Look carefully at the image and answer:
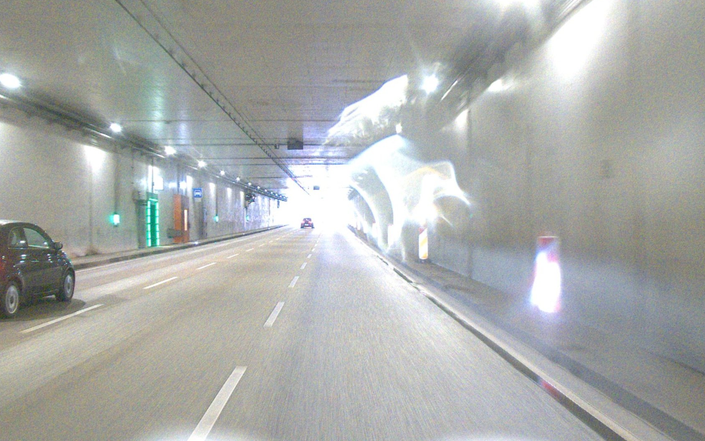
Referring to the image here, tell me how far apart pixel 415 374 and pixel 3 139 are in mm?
15845

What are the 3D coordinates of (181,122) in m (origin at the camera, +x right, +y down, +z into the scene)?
(-6.51, -3.56, 25.56)

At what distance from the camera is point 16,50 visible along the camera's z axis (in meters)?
14.6

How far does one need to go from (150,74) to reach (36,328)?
9210mm

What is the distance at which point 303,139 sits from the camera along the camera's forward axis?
3193 cm

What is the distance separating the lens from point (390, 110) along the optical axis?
77.8 ft

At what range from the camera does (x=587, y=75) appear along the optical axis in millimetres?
9212

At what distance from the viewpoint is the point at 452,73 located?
17216 millimetres

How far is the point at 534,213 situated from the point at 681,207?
486 cm

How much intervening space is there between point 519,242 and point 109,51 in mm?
9746

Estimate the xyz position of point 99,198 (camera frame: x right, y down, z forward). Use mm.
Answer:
(-9835, -798, 26033)

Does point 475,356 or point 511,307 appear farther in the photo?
point 511,307

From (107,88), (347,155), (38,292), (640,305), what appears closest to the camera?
(640,305)

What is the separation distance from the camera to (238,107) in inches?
888

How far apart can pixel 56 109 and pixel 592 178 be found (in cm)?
1853

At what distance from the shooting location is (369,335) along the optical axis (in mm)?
9121

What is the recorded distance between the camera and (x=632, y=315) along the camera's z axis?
791 centimetres

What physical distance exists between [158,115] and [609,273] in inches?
748

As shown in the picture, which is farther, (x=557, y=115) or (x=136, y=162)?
(x=136, y=162)

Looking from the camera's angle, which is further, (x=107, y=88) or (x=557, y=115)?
(x=107, y=88)

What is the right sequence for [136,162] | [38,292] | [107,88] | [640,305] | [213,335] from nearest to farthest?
[640,305] < [213,335] < [38,292] < [107,88] < [136,162]

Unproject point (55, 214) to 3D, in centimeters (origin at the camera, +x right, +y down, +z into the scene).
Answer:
(-966, -19, 2181)

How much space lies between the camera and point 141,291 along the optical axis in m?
14.5
